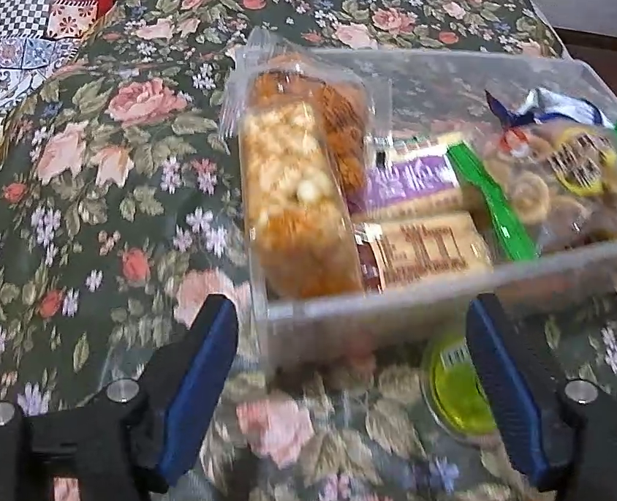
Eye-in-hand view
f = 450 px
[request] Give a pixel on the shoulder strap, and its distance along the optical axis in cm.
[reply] No shoulder strap in view, so I can't say.
[request] Say the depth of pixel (371, 305). A rough figure will do. Tell me briefly.
[reply] Pixel (371, 305) has a depth from the camera of 16 cm.
[request] Find the flowered bedspread. Give the pixel, then the depth in cm.
[reply] (76, 167), 27 cm
